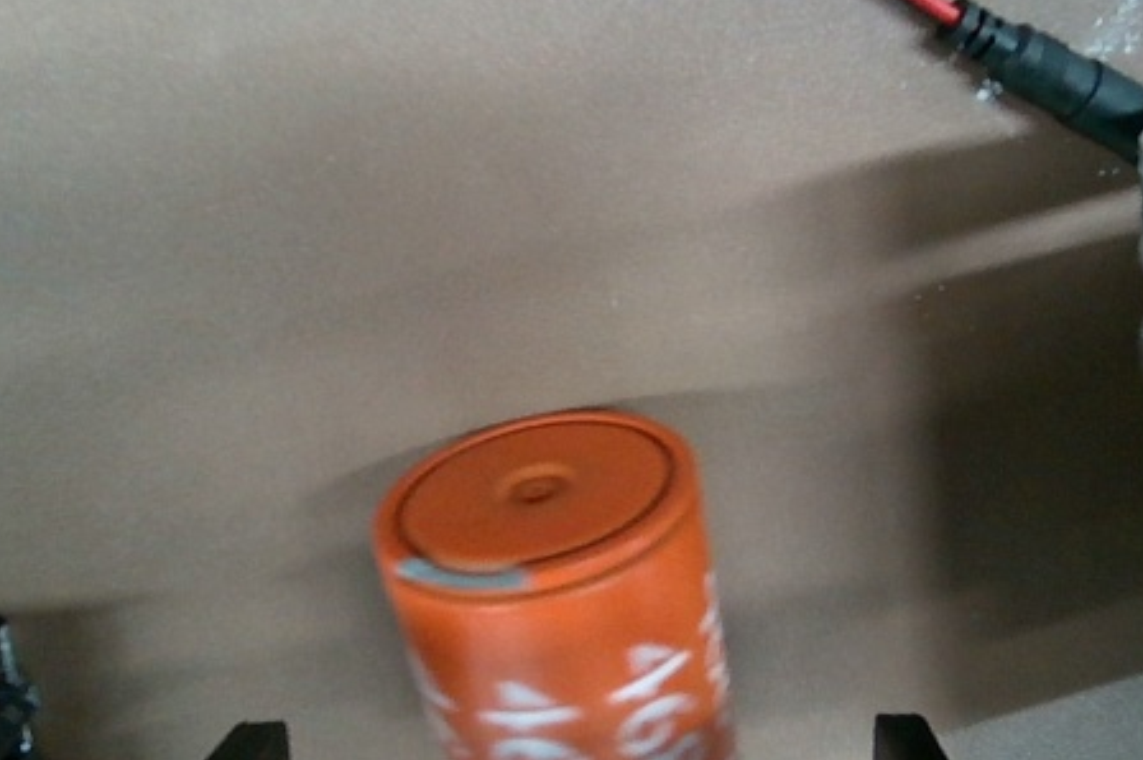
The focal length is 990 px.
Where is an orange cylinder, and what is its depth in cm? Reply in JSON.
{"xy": [544, 559], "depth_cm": 12.8}
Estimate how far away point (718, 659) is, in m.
0.150
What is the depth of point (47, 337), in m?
0.140
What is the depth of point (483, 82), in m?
0.138
